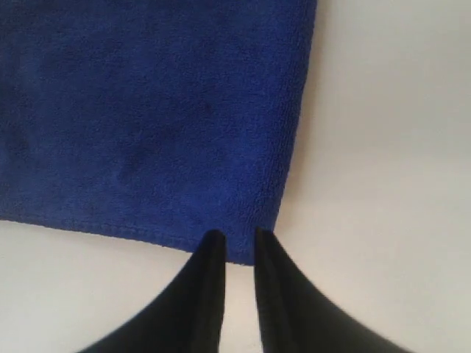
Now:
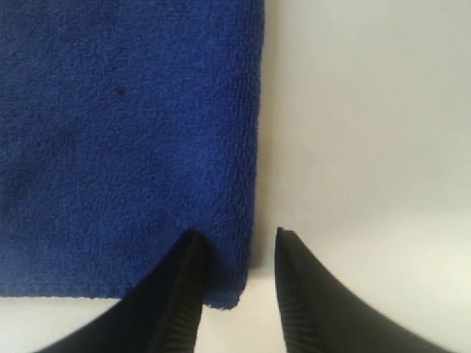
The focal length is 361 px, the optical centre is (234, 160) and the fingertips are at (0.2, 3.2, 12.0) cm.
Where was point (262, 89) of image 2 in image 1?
[301, 112]
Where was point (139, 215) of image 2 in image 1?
[207, 189]
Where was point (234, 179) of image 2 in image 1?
[275, 168]
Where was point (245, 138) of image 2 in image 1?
[286, 142]
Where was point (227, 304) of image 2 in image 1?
[246, 261]
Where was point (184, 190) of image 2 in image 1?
[238, 174]
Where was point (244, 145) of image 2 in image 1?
[285, 147]
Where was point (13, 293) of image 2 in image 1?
[116, 233]
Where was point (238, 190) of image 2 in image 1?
[277, 176]
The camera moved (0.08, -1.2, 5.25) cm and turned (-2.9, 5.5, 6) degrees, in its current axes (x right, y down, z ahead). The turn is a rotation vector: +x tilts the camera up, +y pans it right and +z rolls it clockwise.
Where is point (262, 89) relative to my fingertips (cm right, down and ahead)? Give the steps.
Match in image 1: (301, 112)
Lens distortion: small
Corrected for the turn = (301, 112) rotated by (2.9, -5.5, -6) degrees = (260, 89)
Shift in x = 260 - 262 = -2 px, too small to triangulate
Depth by eye ~ 12.7 cm
Right of the camera = (x - centre x) * depth / focal length = (262 - 234) * 12.7 / 361 = 1.0 cm
Down from the camera = (y - centre y) * depth / focal length = (89 - 160) * 12.7 / 361 = -2.5 cm
Offset = (right, down, depth) - fingertips = (1.0, -2.5, 12.7) - (0.2, 3.2, 12.0) = (0.8, -5.7, 0.7) cm
Would the fingertips close on that exact spot? no
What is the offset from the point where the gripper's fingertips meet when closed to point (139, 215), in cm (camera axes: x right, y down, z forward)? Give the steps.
Match in image 1: (207, 189)
Lens distortion: small
Corrected for the turn = (207, 189) rotated by (2.9, -5.5, -6) degrees = (174, 175)
Shift in y = 175 - 215 = -40 px
Pixels from centre = 175 - 160 = 15 px
Depth = (focal length * move down - pixels from centre * move ahead) / shift = (361 * (-1.2) - 15 * 5.25) / (-40) = (-433.2 - 78.75) / (-40) = -511.95 / (-40) = 12.8 cm
Right of the camera = (x - centre x) * depth / focal length = (139 - 234) * 12.8 / 361 = -3.4 cm
Down from the camera = (y - centre y) * depth / focal length = (215 - 160) * 12.8 / 361 = 2.0 cm
Offset = (right, down, depth) - fingertips = (-3.4, 2.0, 12.8) - (0.2, 3.2, 12.0) = (-3.6, -1.2, 0.8) cm
Would the fingertips close on that exact spot? maybe
